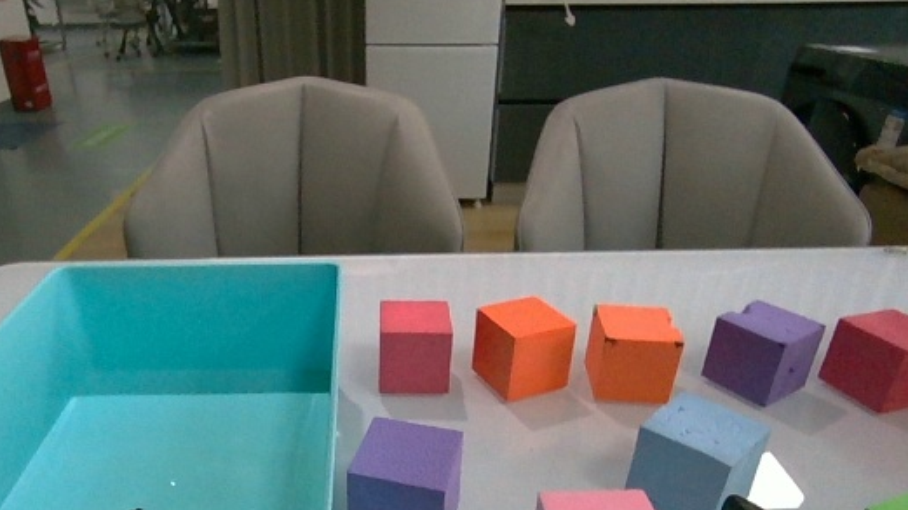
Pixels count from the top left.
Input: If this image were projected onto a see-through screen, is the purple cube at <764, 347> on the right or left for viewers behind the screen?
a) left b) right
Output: a)
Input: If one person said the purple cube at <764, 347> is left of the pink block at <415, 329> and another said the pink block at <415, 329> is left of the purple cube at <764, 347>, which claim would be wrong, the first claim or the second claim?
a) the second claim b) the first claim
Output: b)
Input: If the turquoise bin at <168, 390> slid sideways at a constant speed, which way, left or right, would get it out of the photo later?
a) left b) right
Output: b)
